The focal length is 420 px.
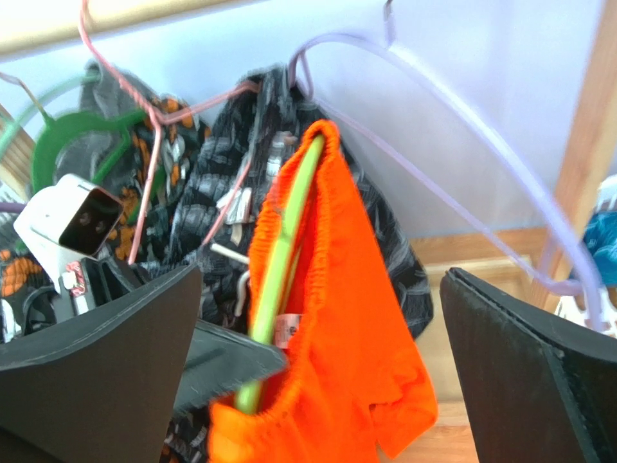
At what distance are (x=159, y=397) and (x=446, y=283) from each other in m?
0.098

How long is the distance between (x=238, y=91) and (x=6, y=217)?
247 millimetres

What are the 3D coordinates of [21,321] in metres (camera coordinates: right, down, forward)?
(-0.201, 0.063, 0.293)

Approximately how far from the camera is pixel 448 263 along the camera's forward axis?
0.743 metres

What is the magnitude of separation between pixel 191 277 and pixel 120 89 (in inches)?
16.85

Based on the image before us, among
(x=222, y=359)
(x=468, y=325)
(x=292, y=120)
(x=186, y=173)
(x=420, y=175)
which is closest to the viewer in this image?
(x=468, y=325)

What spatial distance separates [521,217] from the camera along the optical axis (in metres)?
0.742

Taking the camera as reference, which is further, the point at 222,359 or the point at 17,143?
the point at 17,143

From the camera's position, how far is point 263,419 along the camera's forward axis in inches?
9.06

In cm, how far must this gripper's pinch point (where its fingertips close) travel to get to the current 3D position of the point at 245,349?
11.4

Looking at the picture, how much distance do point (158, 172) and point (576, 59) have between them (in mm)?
545

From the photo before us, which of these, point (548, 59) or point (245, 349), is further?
point (548, 59)

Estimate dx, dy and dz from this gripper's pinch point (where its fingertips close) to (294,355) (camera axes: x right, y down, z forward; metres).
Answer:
(-0.012, 0.062, 0.112)

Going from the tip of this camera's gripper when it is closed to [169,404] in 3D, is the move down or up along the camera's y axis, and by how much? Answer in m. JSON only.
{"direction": "down", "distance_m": 0.035}

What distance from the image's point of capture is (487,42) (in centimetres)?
51.7

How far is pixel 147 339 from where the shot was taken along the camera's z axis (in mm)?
109

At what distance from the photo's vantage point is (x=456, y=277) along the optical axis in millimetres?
132

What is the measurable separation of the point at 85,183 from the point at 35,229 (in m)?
0.040

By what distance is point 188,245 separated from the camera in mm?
416

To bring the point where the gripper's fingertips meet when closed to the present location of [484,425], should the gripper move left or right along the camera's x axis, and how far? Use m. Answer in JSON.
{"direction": "right", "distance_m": 0.044}

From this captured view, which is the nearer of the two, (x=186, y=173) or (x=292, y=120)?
(x=186, y=173)

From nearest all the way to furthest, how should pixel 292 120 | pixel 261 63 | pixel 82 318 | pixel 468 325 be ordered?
pixel 82 318 → pixel 468 325 → pixel 292 120 → pixel 261 63

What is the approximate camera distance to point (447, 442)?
0.560 meters

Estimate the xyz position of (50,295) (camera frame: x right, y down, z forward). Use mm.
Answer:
(-198, 49, 321)

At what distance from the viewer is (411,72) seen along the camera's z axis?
55.8 centimetres

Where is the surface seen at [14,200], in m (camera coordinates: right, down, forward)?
(-0.258, -0.027, 0.368)

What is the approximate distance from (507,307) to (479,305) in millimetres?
11
